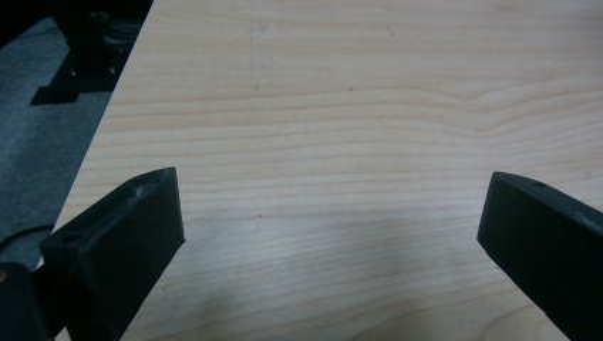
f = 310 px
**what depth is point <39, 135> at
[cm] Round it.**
~86 cm.

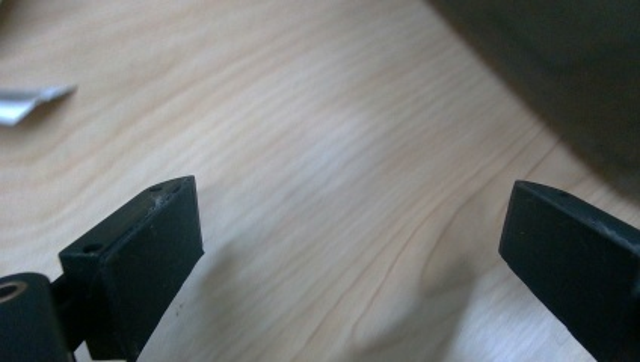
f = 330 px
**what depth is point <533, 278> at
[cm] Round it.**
~8 cm.

